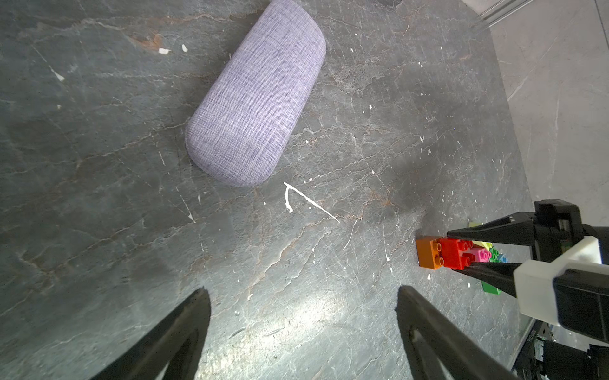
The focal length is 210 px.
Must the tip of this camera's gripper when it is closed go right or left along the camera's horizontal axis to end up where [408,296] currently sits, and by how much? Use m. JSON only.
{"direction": "right", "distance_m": 0.043}

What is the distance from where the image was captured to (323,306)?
0.188 m

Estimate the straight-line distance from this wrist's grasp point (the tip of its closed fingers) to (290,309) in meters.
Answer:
0.089

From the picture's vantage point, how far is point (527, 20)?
0.575 meters

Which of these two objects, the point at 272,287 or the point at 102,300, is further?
the point at 272,287

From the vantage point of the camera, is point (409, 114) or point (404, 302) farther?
point (409, 114)

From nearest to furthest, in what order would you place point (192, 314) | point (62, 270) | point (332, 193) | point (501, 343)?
1. point (192, 314)
2. point (62, 270)
3. point (332, 193)
4. point (501, 343)

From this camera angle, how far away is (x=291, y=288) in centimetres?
17.5

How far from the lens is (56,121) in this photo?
0.116 metres

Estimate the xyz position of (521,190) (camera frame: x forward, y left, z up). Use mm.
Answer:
(551, -565, -23)

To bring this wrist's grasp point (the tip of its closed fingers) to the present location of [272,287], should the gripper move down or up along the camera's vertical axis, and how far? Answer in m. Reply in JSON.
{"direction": "down", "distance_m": 0.027}

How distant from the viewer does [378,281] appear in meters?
0.227

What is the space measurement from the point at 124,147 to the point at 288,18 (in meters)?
0.145

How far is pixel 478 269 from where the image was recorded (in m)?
0.238

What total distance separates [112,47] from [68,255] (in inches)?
4.66

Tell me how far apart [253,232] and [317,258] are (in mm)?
64

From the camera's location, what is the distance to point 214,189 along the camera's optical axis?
154mm

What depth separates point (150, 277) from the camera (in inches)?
5.02

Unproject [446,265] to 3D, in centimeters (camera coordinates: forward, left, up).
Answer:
(25.4, -17.0, -9.4)

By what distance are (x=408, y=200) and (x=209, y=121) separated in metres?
0.251

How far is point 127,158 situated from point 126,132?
15 mm

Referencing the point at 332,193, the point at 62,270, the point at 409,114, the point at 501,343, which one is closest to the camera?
the point at 62,270

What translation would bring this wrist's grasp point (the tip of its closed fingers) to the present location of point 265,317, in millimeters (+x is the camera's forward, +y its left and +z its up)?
(65, 29, -45)

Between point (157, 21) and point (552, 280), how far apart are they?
315mm

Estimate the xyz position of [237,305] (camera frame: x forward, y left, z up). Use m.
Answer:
(0.151, 0.047, -0.082)

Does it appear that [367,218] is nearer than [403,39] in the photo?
Yes

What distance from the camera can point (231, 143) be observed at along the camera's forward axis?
131 mm
